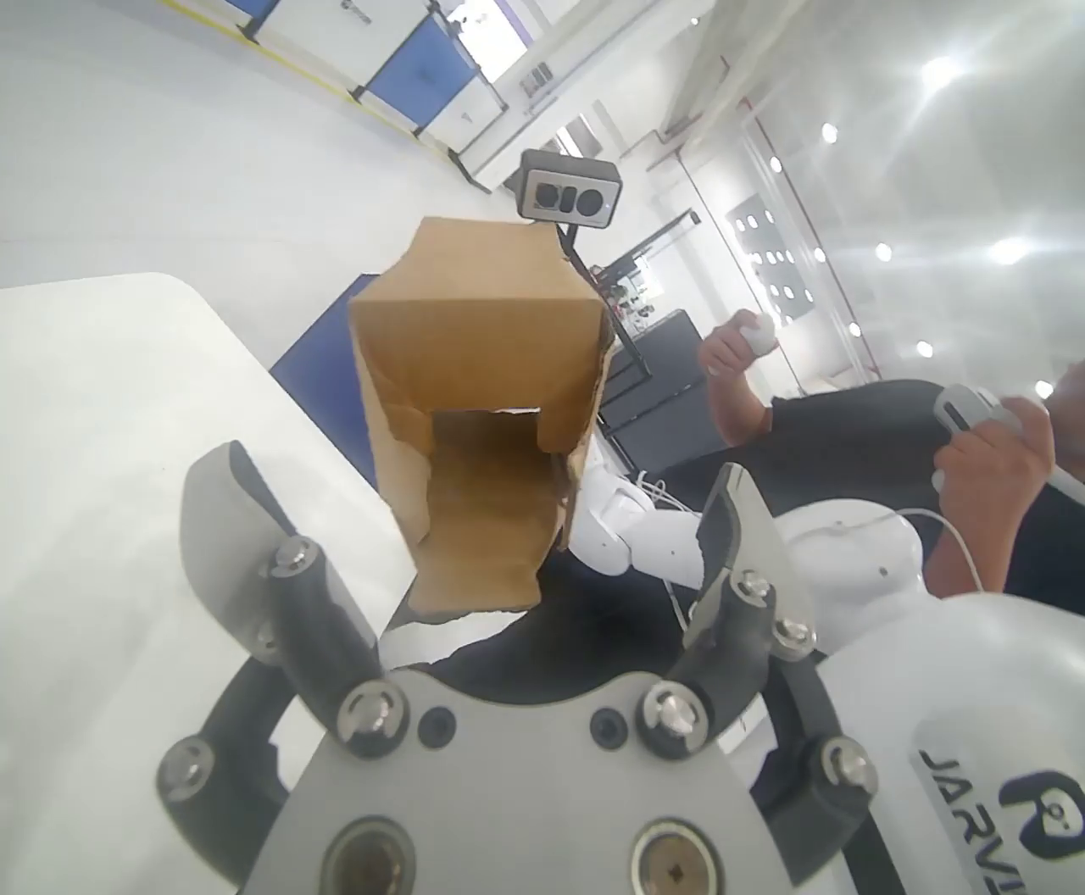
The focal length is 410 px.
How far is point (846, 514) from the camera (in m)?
0.368
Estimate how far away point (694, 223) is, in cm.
342.9
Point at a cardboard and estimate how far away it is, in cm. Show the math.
Position in the image: (480, 343)
Edges: (368, 431), (600, 393)
Apparent size = sqrt((600 - 368)^2 + (431 - 393)^2) = 235 px
Physical size: about 7.6 cm
Depth = focal length * physical size / apparent size = 410 * 7.6 / 235 = 13.3 cm
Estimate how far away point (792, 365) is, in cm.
643.6
